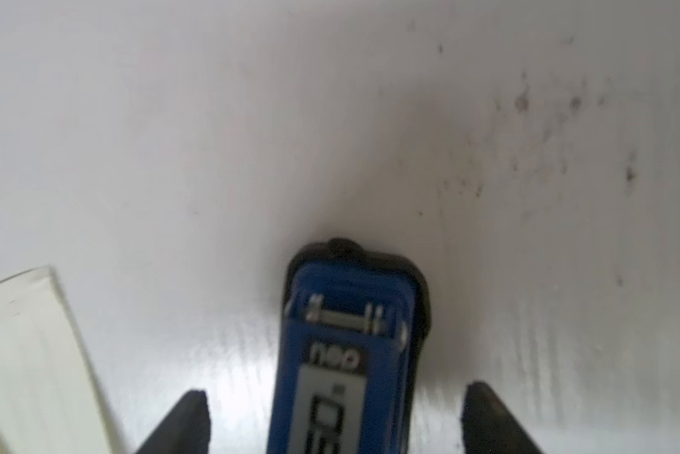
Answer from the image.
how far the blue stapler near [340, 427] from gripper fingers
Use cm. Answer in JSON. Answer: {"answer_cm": 0.5}
